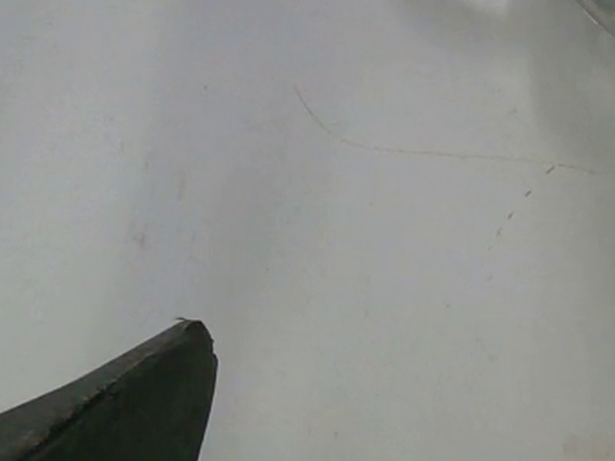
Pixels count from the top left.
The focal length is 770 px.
Query: how far away is pixel column 2, row 18 from the camera in this shot
Result: approx. 40.5 cm
Query: what depth is pixel column 347, row 277 at
Result: approx. 37.1 cm
Query: How far from the camera would you say pixel column 252, row 370 is?
Result: approx. 35.8 cm
Query: Straight-line distance, pixel column 336, row 283 to pixel column 367, row 84?
Result: approx. 10.7 cm
Query: Work out how far pixel column 506, row 234 is from the camera's viewpoint.
Result: approx. 38.0 cm
Query: Looking at this photo, what's the depth of pixel column 367, row 84?
Result: approx. 40.2 cm
Query: camera to pixel column 336, row 283 distance pls
Result: approx. 37.1 cm
Query: At what distance from the camera does pixel column 204, row 192 appear?
Result: approx. 38.2 cm
